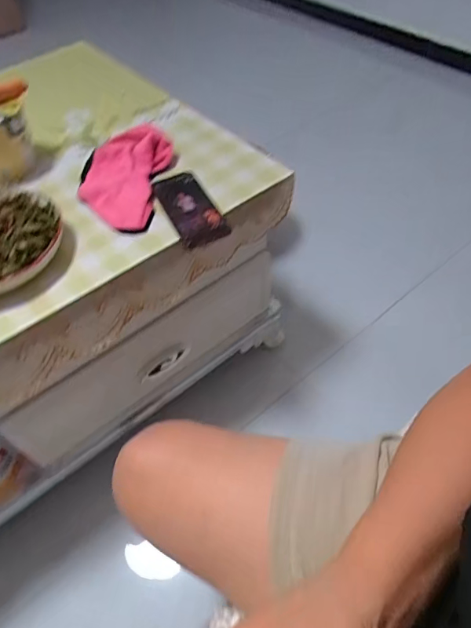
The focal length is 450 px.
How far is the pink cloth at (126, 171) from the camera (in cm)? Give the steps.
Edges: (149, 124), (110, 227)
Real size parallel to the image plane ≈ 17.9 cm
Size in the image = √((149 − 110)² + (227 − 124)²) = 110 px
Depth = focal length × real size ÷ size in the image = 450 × 17.9 ÷ 110 = 73.2 cm
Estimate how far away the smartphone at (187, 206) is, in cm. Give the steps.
Edges: (171, 176), (211, 242)
Real size parallel to the image plane ≈ 12.1 cm
Size in the image = √((211 − 171)² + (242 − 176)²) = 77 px
Depth = focal length × real size ÷ size in the image = 450 × 12.1 ÷ 77 = 70.7 cm
